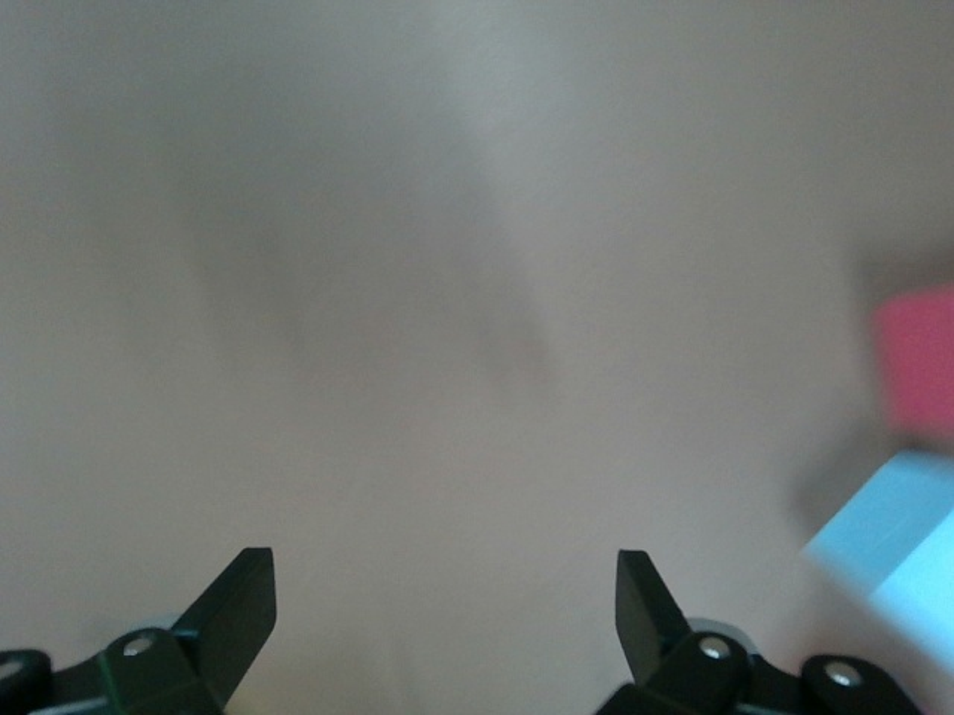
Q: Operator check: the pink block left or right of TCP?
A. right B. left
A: A.
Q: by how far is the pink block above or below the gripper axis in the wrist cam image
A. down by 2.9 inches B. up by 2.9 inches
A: B.
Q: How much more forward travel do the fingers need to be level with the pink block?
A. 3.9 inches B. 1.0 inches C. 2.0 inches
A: A.
